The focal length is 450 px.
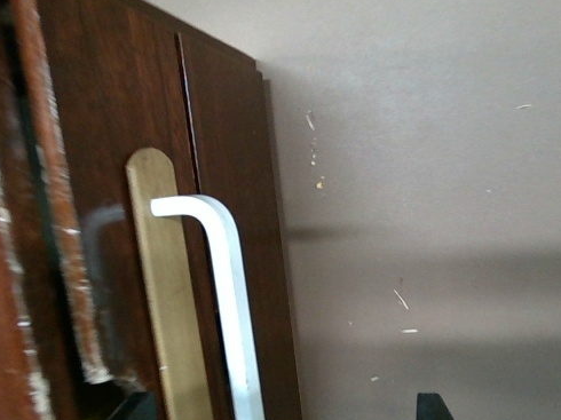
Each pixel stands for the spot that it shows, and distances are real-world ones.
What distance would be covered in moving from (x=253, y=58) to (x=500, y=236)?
20.9 centimetres

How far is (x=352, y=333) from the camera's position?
322mm

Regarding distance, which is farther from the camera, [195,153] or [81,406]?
[195,153]

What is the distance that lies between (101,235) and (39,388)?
53 millimetres

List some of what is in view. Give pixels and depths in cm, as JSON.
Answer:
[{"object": "brass plate", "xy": [168, 300], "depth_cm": 18.4}, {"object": "white bar handle", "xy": [231, 300], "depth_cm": 17.5}]

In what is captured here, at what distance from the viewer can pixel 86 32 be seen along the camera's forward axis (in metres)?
0.163

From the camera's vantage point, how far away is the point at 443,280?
0.966ft

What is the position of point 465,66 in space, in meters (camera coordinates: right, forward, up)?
(0.117, 0.276, 0.090)

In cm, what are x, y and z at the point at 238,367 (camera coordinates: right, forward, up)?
(-1.7, 17.8, -6.4)

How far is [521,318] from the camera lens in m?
0.279

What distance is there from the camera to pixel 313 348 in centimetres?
33.5

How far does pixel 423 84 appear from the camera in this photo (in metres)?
0.286

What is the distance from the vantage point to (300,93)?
12.47 inches

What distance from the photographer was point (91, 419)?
156 mm

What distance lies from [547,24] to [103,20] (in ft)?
0.797

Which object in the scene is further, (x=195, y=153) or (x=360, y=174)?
(x=360, y=174)

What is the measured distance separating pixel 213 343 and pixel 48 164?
10.8 centimetres

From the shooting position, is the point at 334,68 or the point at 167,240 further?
the point at 334,68
